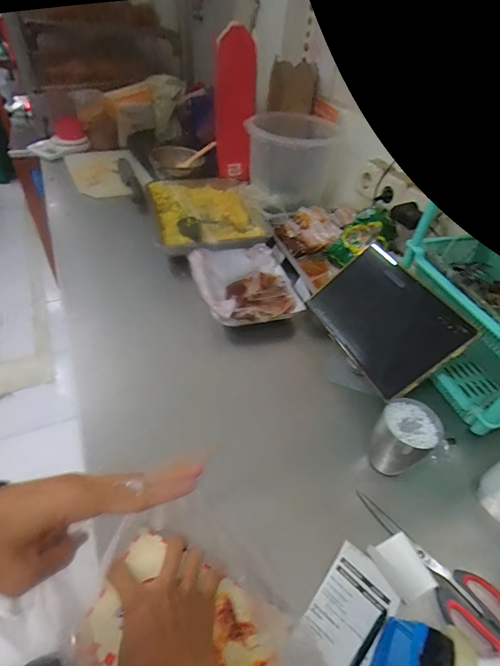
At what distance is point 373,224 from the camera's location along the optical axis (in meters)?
0.846

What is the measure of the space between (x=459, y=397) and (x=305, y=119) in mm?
953

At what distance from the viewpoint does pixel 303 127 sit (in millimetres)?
1107

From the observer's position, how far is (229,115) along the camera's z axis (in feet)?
3.381

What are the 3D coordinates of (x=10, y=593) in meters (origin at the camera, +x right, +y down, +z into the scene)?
(-0.145, 0.158, 0.212)

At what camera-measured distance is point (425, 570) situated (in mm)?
422

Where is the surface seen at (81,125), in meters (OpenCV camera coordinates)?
(-0.663, -0.816, 1.373)

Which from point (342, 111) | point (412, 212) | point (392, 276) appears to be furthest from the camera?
point (342, 111)

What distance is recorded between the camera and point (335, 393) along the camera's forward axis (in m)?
0.643

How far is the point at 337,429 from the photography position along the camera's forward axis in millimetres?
621

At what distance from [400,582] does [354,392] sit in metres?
0.288

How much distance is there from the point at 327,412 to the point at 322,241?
1.510 ft

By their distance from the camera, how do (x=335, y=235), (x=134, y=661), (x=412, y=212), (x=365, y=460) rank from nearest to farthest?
1. (x=134, y=661)
2. (x=365, y=460)
3. (x=412, y=212)
4. (x=335, y=235)

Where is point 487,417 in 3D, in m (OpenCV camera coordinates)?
(0.355, 0.126, 0.522)

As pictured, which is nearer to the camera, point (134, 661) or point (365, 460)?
point (134, 661)

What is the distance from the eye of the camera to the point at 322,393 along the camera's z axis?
2.130 feet

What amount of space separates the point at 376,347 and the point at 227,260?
15.50 inches

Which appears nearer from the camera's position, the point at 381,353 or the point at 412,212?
the point at 381,353

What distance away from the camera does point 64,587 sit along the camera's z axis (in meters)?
0.320

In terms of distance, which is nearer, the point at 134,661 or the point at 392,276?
the point at 134,661

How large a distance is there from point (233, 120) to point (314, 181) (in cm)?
31.0

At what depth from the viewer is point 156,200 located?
105.4cm

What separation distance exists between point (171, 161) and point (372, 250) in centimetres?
83.2
